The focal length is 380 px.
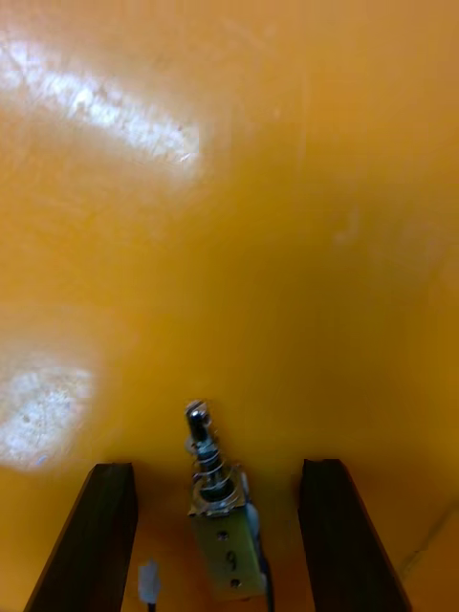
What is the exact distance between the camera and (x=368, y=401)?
0.095m

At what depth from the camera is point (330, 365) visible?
0.092 meters

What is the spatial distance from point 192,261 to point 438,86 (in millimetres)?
62

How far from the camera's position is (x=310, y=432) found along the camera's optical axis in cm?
9.7

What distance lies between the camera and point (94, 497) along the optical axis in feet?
0.278

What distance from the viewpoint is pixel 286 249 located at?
8.4 centimetres

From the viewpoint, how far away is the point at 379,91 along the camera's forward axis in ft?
0.250

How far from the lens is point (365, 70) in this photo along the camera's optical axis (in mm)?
75

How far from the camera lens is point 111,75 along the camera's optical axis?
74mm

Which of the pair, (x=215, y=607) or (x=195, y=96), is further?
(x=215, y=607)

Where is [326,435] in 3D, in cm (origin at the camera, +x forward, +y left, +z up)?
(9.7, -2.8, -3.6)

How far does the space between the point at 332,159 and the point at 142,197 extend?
0.041 metres

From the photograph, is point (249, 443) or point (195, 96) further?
point (249, 443)

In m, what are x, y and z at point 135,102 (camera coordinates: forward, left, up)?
(0.076, 0.017, 0.039)

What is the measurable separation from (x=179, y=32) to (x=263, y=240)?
44 mm

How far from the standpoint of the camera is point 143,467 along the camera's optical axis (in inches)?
3.90

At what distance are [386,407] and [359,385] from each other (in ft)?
0.033

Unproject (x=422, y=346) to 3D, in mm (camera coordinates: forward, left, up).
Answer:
(91, -49, -12)

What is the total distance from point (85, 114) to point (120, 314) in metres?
0.043

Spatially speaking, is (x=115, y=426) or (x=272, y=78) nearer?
(x=272, y=78)
